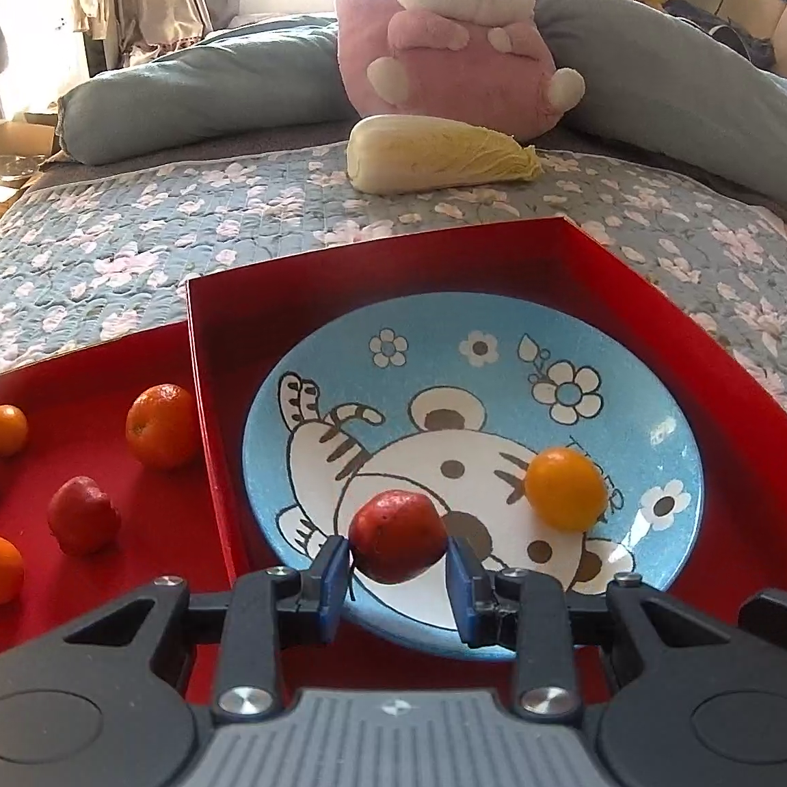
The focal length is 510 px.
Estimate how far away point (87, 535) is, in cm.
18.8
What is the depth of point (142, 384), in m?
0.268
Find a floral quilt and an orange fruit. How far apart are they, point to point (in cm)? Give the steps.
Floral quilt: pixel (124, 225), depth ≈ 42.8 cm
Orange fruit: pixel (565, 488), depth ≈ 19.7 cm
Difference in the image plane ≈ 40.9 cm
Depth difference = 42.8 - 19.7 = 23.1 cm
Total distance = √(difference in the image plane² + depth difference²) = √(40.9² + 23.1²) = 47.0 cm
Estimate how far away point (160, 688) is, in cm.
6.1
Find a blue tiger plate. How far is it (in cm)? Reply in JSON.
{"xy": [658, 403], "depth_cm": 22.9}
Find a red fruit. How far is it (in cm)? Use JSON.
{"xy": [397, 536], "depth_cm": 14.1}
